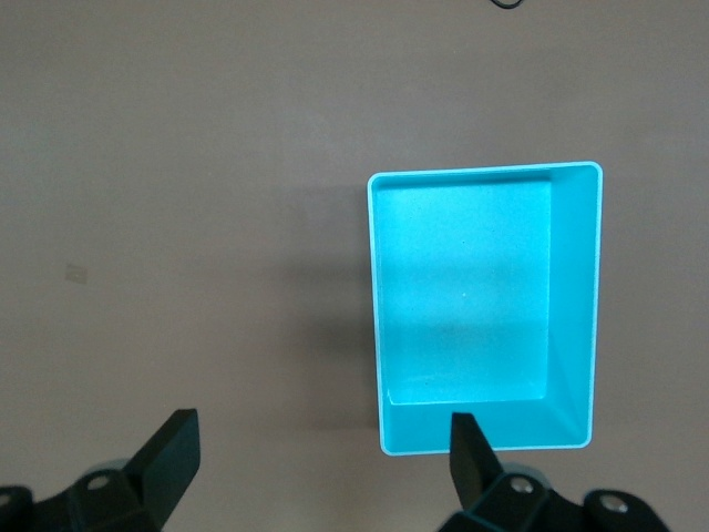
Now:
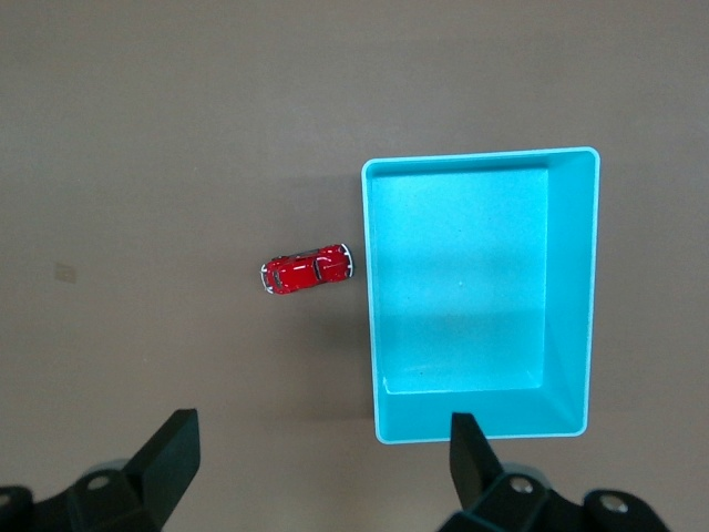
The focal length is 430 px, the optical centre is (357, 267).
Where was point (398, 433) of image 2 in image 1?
[402, 445]
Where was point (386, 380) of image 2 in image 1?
[390, 391]
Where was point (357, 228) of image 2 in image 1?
[363, 238]
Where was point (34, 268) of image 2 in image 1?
[45, 273]
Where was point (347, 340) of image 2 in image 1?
[352, 349]
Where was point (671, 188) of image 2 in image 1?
[674, 203]
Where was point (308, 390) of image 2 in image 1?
[312, 399]
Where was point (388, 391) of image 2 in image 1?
[392, 402]
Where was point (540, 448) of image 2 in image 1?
[543, 460]
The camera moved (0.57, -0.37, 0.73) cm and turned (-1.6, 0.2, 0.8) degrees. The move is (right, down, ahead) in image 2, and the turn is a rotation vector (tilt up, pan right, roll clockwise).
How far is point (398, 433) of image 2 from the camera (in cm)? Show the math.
Match in image 1: (402, 445)
Lens distortion: small
With the camera's turn undone = (402, 445) rotated by (1.6, -0.2, -0.8) degrees = (402, 430)
Shift in x = 402 - 398 = 4 px, too small to triangulate
Depth by eye ~ 51.1 cm
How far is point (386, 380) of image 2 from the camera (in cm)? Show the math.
Match in image 1: (390, 391)
Lens distortion: small
With the camera's turn undone = (390, 391) rotated by (1.6, -0.2, -0.8) degrees = (390, 378)
Shift in x = 390 - 386 = 4 px, too small to triangulate
Depth by eye ~ 58.4 cm
